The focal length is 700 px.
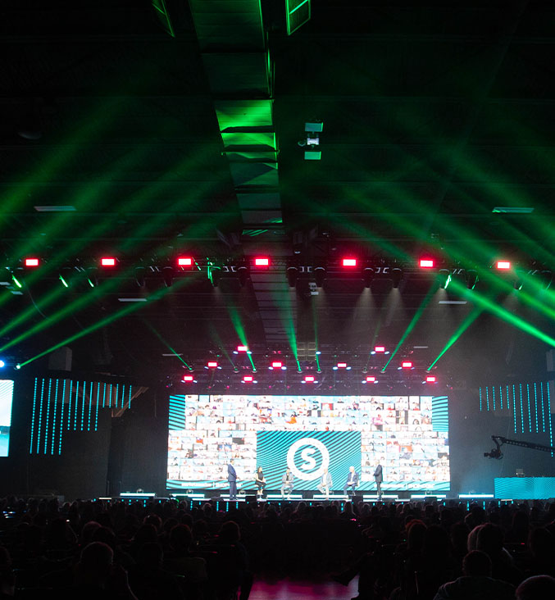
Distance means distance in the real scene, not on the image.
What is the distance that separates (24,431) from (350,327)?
1039 cm

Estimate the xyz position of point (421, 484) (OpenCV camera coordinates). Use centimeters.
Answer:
(560, 717, 2719)

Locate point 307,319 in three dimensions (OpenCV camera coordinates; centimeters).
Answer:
(83, 53, 1928)

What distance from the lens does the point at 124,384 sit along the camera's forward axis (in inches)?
1078

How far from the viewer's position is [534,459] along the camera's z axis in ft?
77.3

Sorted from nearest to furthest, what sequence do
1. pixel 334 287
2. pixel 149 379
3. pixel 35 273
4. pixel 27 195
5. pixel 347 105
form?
pixel 347 105, pixel 27 195, pixel 35 273, pixel 334 287, pixel 149 379

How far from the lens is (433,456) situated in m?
27.2

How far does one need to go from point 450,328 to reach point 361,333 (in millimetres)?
2705

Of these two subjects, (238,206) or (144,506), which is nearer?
(238,206)

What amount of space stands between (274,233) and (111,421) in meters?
16.3

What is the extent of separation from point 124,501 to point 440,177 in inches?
467

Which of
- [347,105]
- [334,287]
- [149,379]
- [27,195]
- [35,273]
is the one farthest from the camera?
[149,379]

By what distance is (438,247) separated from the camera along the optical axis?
13.5 m

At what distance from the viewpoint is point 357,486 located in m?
26.8

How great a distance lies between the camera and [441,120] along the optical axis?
9508mm

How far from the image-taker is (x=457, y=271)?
1372 centimetres

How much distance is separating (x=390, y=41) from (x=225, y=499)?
19707 millimetres

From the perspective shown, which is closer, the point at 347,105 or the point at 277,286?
the point at 347,105

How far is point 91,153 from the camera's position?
35.4 ft

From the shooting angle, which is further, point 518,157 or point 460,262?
point 460,262

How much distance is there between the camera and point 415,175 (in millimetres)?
11227

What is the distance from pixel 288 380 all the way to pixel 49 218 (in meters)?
16.3

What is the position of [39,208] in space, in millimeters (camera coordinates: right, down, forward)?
(-4264, -1639, 12570)
